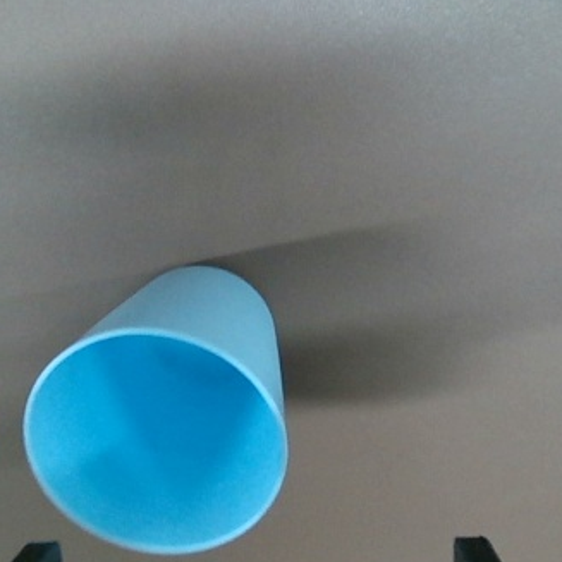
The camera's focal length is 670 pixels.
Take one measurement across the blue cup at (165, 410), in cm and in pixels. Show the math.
Physical size ≈ 7.3 cm
Endpoints: (97, 326), (257, 522)
Size in the image = √((257 - 97)² + (522 - 326)²) = 253 px
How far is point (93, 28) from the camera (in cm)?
22.3
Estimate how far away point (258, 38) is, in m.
0.222
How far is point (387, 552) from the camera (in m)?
0.306
